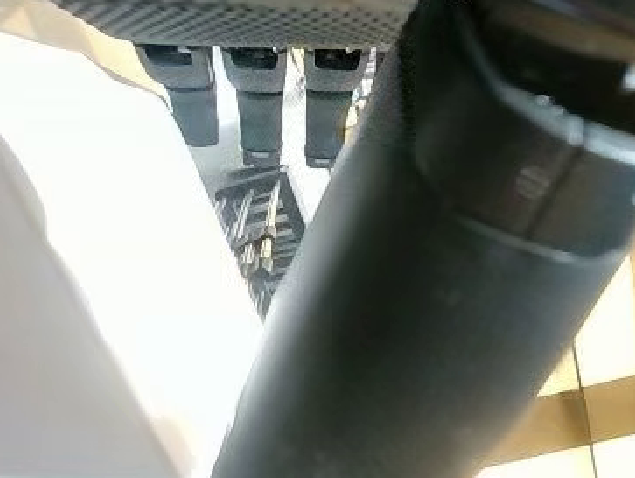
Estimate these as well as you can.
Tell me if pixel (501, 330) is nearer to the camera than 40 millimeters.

Nope.

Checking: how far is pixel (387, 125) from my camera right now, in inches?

2.4 inches.

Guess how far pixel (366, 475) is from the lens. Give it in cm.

7.8 centimeters.

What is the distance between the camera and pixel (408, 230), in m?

0.063 meters.

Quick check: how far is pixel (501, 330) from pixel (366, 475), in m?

0.030 meters.

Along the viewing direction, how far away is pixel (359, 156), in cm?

6.6 centimeters.

